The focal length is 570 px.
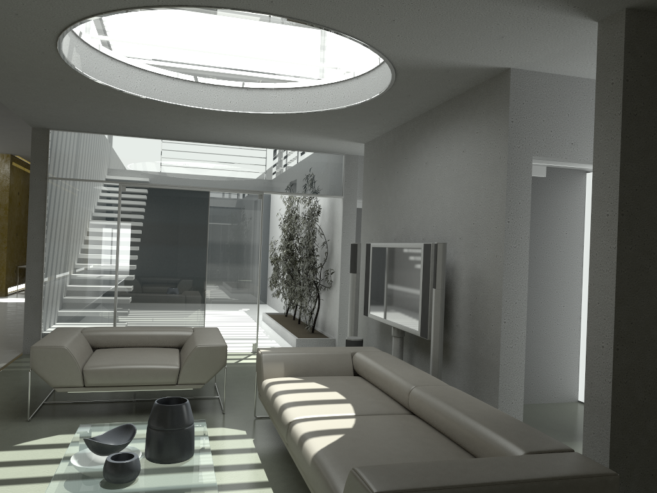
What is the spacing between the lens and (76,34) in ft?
14.1

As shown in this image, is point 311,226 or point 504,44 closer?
point 504,44

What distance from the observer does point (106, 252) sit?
701 cm

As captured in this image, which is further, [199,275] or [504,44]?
[199,275]

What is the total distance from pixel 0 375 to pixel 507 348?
16.0 feet

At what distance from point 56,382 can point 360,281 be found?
3.63m

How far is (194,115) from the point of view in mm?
5833

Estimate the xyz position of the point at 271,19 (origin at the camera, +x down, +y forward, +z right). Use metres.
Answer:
(-1.58, 3.97, -0.40)

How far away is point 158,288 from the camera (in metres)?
7.13

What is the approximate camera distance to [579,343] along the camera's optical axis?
4329 millimetres

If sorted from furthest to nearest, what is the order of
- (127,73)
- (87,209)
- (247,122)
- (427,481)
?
(87,209) > (247,122) > (127,73) > (427,481)

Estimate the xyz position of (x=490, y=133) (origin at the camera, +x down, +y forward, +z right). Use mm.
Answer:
(-829, 4189, 1193)

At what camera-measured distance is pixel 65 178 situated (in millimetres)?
6826

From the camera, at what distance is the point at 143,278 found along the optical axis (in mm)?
7085

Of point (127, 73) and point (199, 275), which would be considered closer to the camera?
point (127, 73)

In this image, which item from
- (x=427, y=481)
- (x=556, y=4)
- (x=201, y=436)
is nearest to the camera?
(x=427, y=481)

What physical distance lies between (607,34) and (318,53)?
7.42ft

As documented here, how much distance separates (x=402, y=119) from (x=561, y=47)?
2.22m

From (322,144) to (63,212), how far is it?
10.7 feet

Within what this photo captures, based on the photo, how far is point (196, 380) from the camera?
4.61 m

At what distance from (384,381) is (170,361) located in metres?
1.88

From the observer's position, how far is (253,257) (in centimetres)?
744

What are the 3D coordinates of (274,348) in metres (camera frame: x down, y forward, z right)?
(0.82, 4.54, -0.43)
